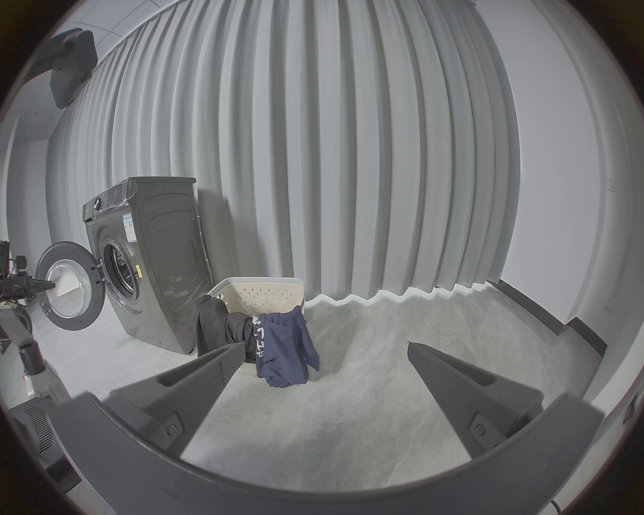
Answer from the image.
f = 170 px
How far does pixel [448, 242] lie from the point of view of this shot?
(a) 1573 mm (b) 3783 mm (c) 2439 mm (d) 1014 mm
d
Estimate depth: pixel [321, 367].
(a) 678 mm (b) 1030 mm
a
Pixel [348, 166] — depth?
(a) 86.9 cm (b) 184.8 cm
a
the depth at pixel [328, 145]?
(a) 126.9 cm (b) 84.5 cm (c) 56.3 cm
b
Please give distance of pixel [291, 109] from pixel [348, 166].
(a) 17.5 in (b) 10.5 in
a
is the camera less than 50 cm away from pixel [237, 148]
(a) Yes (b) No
b
